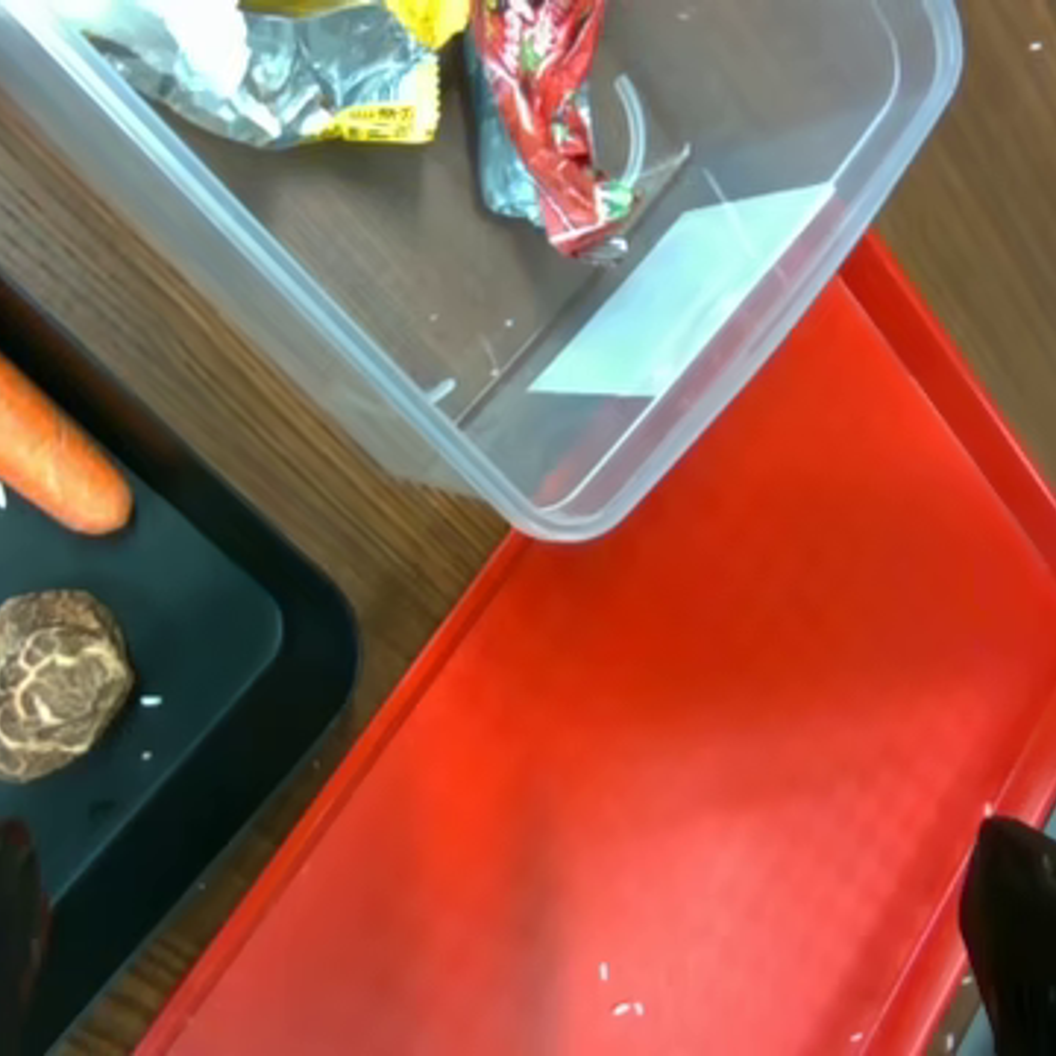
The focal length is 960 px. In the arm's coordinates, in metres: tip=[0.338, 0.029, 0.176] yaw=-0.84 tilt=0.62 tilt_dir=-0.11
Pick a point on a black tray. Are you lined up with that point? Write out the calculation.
Black tray: at (174, 573)
Spot straight below the gripper: (190, 618)
Offset right in the picture ≈ -0.004 m
Offset up in the picture ≈ 0.013 m
Picture right, in the arm's axes = (cos(yaw), sin(yaw)) = (cos(-0.84), sin(-0.84)) = (0.667, -0.745)
Picture up, in the arm's axes = (-sin(yaw), cos(yaw)) = (0.745, 0.667)
Move = offset right × picture right + offset up × picture up = -0.004 × (0.667, -0.745) + 0.013 × (0.745, 0.667) = (0.007, 0.012) m
New position = tip + move = (0.338, 0.029) + (0.007, 0.012) = (0.345, 0.041) m
Length of the move = √(0.007² + 0.012²) = 0.014 m
Lined up (within 0.02 m)? 0.014 < 0.02, so yes
